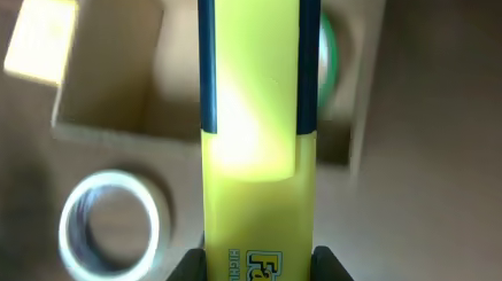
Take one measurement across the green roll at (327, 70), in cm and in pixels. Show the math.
True span ≈ 7.0 cm
Edges: (327, 106), (329, 19)
Apparent span = √((329 − 327)² + (106 − 19)²) = 87 px
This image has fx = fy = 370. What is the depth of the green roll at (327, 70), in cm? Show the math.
Depth = focal length × true span ÷ apparent span = 370 × 7.0 ÷ 87 = 29.8 cm
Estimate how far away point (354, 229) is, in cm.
28.4
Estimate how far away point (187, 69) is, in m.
0.327
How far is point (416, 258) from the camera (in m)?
0.273
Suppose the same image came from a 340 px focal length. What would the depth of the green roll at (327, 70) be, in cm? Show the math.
Depth = focal length × true span ÷ apparent span = 340 × 7.0 ÷ 87 = 27.4 cm
